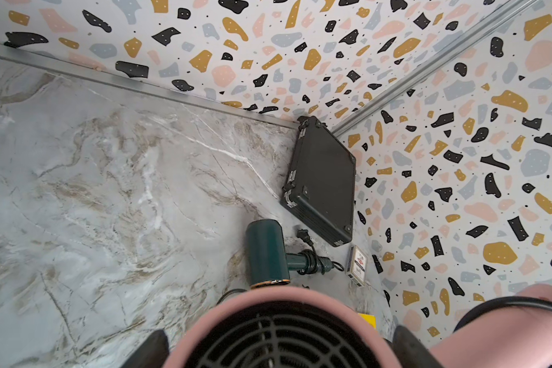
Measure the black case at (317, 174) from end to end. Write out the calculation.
Actual size ≈ 29.8 cm
Edge pixels: (315, 232), (320, 122)
Size in the image = √((320 − 315)² + (232 − 122)²) = 110 px
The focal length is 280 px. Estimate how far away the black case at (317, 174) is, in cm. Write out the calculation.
Distance = focal length × actual size / size in the image = 280 × 29.8 / 110 = 75.9 cm
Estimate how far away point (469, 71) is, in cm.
71.7
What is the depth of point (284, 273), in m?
0.498
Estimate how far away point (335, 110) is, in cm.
86.0
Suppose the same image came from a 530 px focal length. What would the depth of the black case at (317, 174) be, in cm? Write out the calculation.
Distance = focal length × actual size / size in the image = 530 × 29.8 / 110 = 143.6 cm
